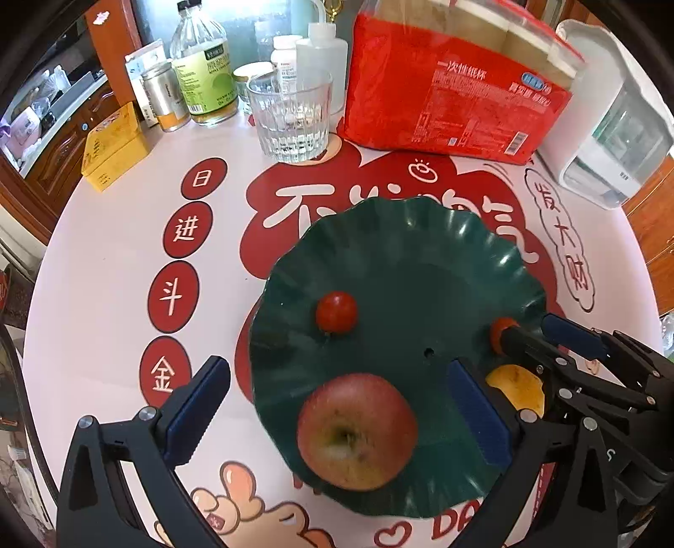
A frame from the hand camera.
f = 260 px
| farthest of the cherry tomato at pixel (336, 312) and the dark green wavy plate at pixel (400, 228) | the dark green wavy plate |
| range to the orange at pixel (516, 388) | 12cm |
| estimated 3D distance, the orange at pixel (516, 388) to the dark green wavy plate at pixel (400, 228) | 15cm |
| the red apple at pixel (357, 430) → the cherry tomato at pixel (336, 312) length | 8cm |
